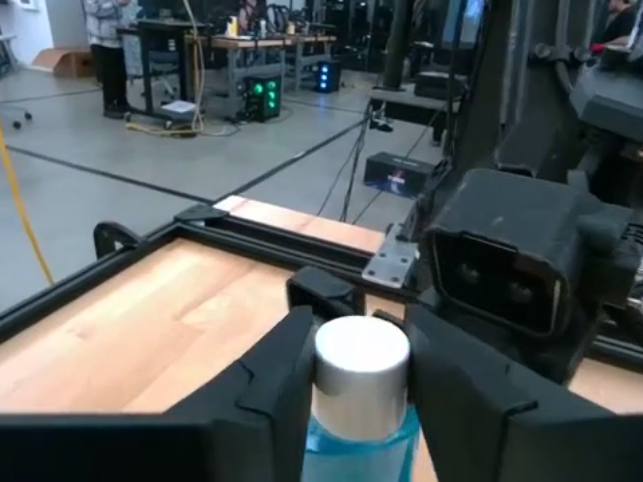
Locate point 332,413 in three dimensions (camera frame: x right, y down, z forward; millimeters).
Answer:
(2, 37, 93)

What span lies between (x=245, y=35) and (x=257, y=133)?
3.579 ft

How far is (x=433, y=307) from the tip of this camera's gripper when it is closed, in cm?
7.1

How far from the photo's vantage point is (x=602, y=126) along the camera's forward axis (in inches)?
6.29

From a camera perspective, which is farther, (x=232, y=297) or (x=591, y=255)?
(x=232, y=297)

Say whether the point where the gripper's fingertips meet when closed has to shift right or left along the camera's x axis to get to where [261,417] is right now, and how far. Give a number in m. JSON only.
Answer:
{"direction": "left", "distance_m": 0.017}

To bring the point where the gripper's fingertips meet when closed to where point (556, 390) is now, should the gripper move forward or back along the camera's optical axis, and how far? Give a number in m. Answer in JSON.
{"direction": "back", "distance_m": 0.046}

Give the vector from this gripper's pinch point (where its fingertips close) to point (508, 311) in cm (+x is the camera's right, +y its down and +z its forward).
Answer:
(5.7, 0.5, 4.4)

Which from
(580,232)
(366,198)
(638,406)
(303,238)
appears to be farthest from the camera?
(366,198)

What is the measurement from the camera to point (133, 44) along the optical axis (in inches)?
176.12

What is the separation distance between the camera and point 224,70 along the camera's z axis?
4779 mm

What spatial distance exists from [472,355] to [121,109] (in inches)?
203.30

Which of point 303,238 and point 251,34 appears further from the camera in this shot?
point 251,34

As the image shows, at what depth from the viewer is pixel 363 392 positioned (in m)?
0.090

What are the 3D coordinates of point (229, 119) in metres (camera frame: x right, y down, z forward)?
(-1.026, -1.350, 4.823)

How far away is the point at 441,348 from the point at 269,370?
0.032m

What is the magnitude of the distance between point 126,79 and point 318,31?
7.505 feet

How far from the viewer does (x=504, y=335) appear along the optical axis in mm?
157

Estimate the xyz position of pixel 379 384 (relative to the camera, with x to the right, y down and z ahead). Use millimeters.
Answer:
(12, 30, 91)

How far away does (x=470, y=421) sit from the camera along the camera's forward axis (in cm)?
6.9

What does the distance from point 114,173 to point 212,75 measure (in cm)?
207.3

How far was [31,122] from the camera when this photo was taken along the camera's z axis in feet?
13.713

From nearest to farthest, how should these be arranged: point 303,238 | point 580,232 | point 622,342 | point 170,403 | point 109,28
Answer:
point 580,232, point 170,403, point 622,342, point 303,238, point 109,28

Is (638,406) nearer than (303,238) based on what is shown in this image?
Yes

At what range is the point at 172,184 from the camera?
3.124 m

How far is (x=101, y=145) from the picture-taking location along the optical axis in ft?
12.311

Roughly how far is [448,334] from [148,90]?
15.940 feet
